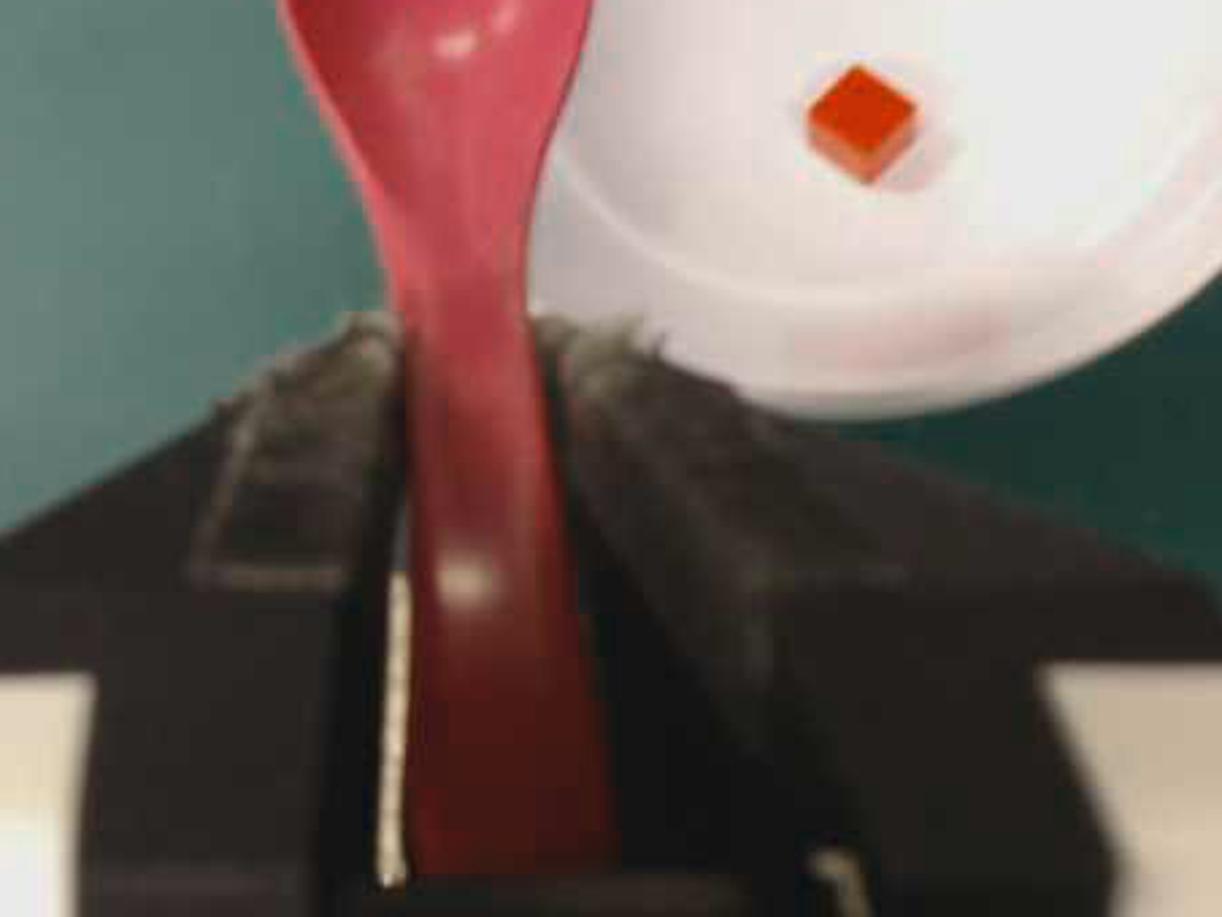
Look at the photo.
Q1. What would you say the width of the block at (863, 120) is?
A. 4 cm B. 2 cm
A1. B.

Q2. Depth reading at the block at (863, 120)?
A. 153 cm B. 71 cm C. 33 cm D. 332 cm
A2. C.

